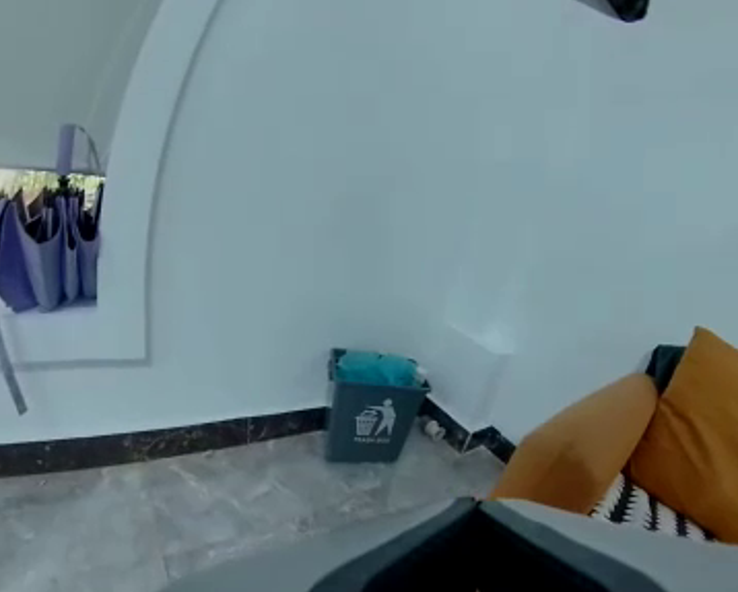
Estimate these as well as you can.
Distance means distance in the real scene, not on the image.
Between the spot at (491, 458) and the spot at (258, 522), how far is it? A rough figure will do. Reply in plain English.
The segment joining the spot at (258, 522) and the spot at (491, 458) has a length of 844 mm.
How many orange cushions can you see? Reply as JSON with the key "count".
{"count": 2}
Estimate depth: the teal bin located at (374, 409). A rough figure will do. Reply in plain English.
The range from the camera to the teal bin located at (374, 409) is 853 mm.
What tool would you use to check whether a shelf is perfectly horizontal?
A spirit level
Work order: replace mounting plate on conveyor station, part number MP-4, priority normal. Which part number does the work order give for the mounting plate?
The part number for the mounting plate is MP-4.
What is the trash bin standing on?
The trash bin is standing on the grey tiled floor.
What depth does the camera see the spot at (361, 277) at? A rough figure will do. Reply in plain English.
The spot at (361, 277) lies at roughly 955 mm from the camera.
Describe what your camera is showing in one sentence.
The corner of a white-walled room with a grey tiled floor, a small trash bin by the wall, orange cushions to the right and a purple umbrella at a window-like opening on the left.
